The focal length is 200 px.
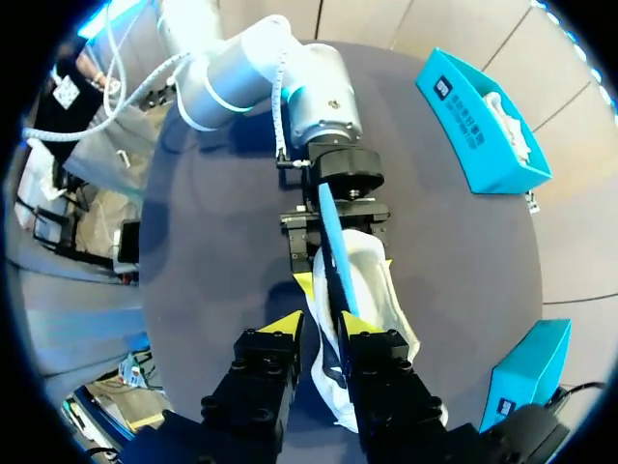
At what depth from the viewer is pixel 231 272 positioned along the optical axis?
9.97 inches

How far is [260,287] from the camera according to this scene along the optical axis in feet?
0.834

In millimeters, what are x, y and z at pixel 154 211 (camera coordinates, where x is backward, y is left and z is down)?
(-253, 281, -45)

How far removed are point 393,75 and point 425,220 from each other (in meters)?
0.432

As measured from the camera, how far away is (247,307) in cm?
24.6

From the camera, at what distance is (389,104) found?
1.199 feet

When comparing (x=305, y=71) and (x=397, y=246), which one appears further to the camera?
(x=397, y=246)

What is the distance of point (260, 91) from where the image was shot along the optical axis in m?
0.182

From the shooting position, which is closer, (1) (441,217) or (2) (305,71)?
(2) (305,71)

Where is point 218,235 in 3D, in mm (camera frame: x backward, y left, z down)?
(-261, 147, -4)

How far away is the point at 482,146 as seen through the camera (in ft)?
0.921

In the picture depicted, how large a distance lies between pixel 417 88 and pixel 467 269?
0.484 meters

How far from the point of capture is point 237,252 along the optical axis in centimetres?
26.0

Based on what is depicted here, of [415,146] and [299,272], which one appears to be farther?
[415,146]

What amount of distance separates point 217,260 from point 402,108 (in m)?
0.474

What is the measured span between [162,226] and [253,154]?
190 millimetres

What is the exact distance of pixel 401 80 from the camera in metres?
0.404

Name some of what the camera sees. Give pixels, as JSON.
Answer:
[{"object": "blue foam insole", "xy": [338, 253]}]
